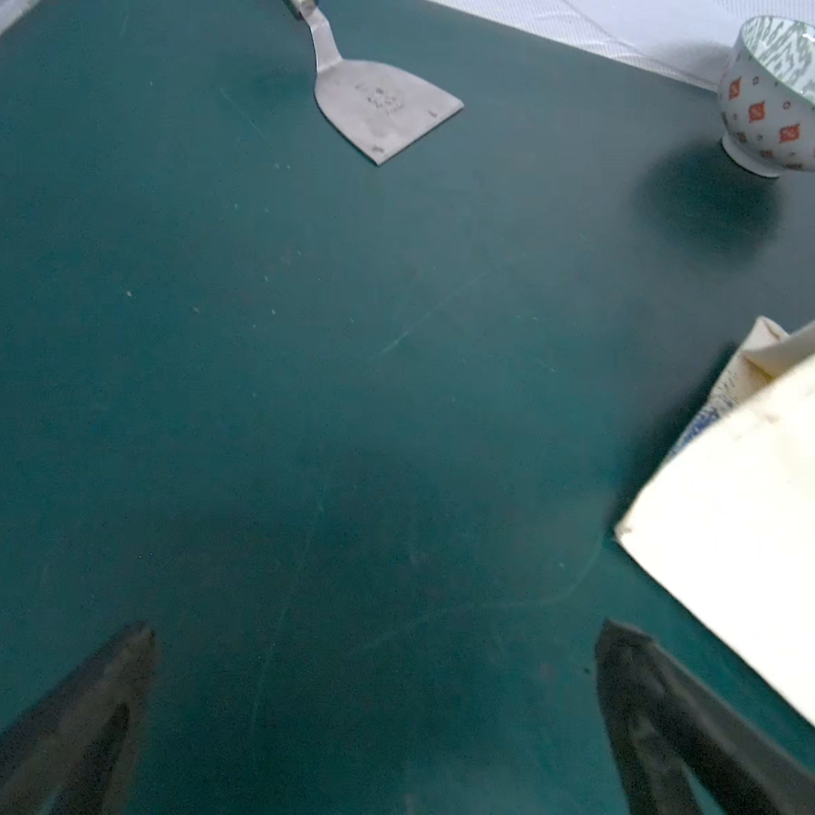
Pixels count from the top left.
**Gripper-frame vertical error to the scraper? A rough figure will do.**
up by 0.11 metres

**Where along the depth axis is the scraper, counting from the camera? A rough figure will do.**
~0.28 metres

